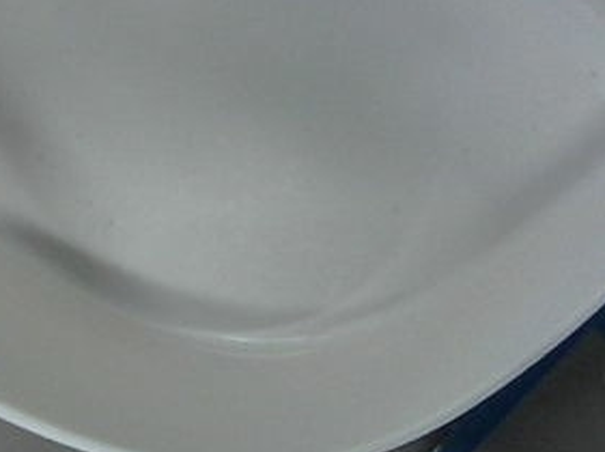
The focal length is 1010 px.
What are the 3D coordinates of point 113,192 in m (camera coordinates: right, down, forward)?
(-0.050, -0.009, 0.265)

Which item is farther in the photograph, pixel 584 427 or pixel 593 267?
pixel 584 427

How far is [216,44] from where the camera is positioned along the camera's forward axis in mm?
260

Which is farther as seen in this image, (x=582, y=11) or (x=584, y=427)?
(x=584, y=427)

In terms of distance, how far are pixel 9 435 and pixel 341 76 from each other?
0.136 meters

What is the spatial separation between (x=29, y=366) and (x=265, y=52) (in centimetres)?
9.9

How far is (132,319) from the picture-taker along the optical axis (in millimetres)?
272

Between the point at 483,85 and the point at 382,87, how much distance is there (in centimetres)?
2.5

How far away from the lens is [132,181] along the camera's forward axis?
0.868 ft

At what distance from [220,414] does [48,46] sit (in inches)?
4.08

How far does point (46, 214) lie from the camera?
26.5cm

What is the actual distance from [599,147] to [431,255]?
1.93 inches

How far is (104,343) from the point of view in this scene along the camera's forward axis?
258 millimetres

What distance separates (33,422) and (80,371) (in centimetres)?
2.8

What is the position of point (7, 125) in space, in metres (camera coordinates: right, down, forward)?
(-0.077, -0.026, 0.261)

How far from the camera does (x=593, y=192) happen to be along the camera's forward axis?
0.265 m

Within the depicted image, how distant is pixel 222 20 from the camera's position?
25.9 centimetres

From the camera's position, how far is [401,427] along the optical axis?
0.742 ft

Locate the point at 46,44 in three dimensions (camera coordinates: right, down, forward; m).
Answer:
(-0.066, -0.047, 0.258)

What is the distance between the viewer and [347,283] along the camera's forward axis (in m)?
0.271
